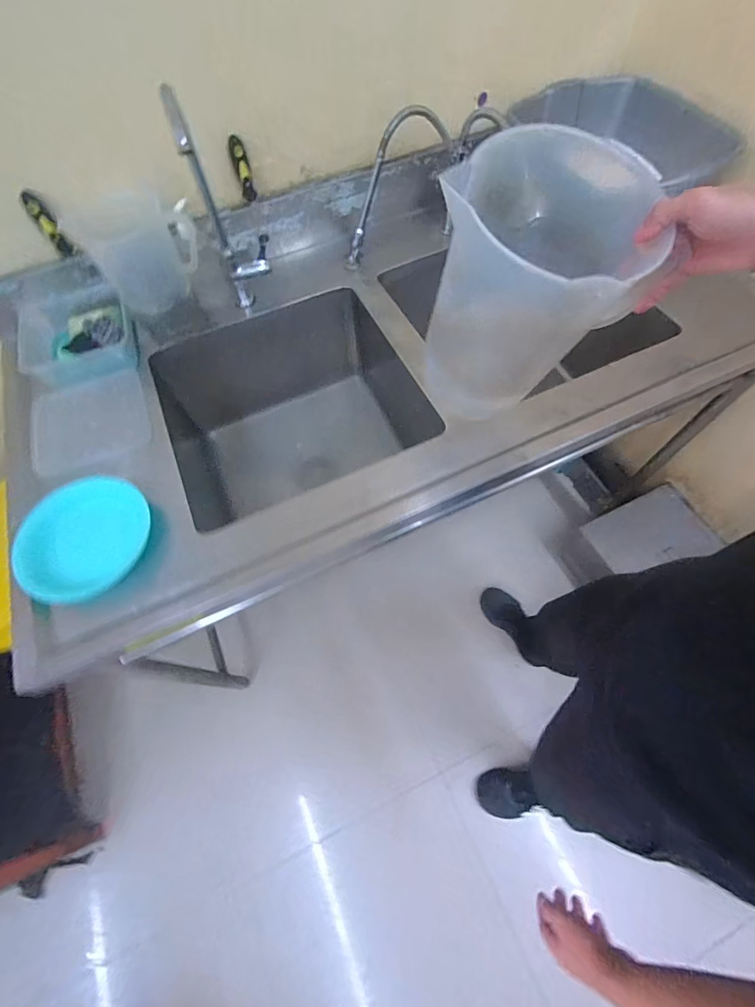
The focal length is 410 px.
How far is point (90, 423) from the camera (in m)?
0.742
